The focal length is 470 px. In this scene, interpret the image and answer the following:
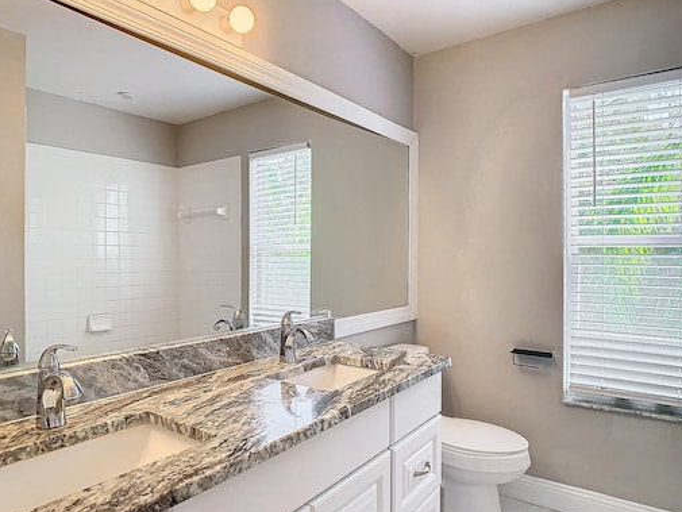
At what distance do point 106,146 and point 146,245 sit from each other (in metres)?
0.30

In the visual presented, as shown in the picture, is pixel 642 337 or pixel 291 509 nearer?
pixel 291 509

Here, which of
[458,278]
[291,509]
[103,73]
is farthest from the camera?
[458,278]

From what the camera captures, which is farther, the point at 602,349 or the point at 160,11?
the point at 602,349

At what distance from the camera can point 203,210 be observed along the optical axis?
5.17ft

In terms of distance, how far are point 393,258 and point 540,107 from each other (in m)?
1.06

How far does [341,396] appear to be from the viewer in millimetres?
1301

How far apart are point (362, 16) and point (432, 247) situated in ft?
4.14

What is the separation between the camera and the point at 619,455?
7.21 feet

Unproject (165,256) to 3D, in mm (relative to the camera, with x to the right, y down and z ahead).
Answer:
(-559, 1, 1460)

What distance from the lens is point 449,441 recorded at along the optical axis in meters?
2.07

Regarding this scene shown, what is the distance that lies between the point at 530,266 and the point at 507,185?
0.43 meters

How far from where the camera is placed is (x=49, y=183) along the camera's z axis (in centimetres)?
116

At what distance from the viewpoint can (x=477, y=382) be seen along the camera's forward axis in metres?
2.56

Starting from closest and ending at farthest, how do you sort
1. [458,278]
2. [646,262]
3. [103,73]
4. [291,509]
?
[291,509]
[103,73]
[646,262]
[458,278]

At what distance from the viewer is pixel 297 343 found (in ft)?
6.32

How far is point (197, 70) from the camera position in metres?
1.54

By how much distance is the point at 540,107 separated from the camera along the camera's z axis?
239 cm

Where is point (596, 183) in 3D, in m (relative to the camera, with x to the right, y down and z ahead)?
(1.21, -0.34, 2.27)

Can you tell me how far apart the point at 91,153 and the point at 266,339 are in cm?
90

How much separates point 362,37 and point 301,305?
136 cm

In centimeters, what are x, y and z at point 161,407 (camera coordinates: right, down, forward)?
(-46, 39, 116)
